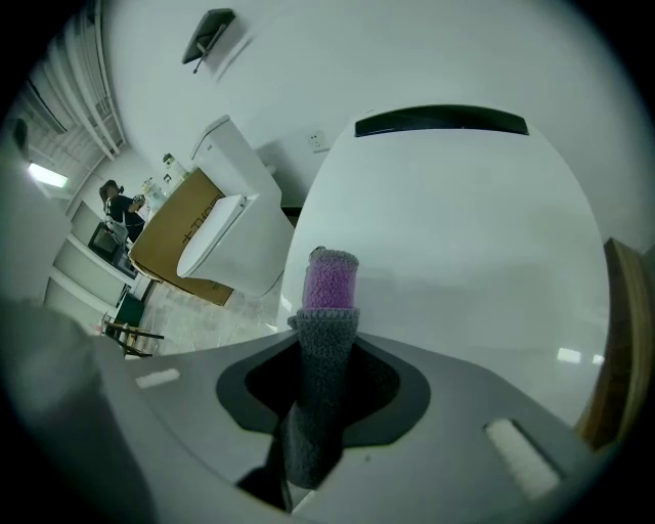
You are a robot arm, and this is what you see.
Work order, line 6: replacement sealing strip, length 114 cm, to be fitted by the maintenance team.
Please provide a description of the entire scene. A wide-angle view from a gripper shows a fuzzy, knitted-looking grey and purple item extending over a large, glossy white surface. A white toilet stands beside a piece of brown cardboard, near a pale wall with an electrical outlet. In the background, a person in dark clothing stands in a room with an exposed ceiling and a bright light.
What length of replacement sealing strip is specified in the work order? 114 cm
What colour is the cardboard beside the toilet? The cardboard is brown.
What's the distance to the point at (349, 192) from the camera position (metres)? 0.191 m
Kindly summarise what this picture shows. The picture shows a fisheye view from a gripper near a glossy white surface, with a toilet, cardboard and a person in the background.
